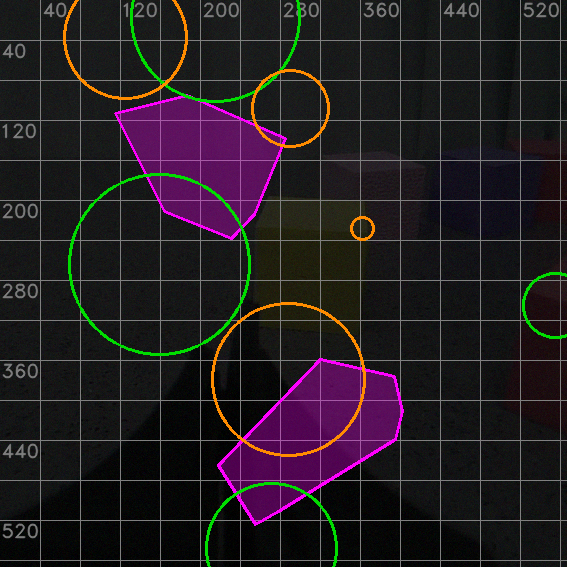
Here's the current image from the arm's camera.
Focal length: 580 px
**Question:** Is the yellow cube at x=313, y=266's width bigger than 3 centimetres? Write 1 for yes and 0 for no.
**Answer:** 1

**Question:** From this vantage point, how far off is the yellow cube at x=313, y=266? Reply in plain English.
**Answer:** 31.7 centimetres or so.

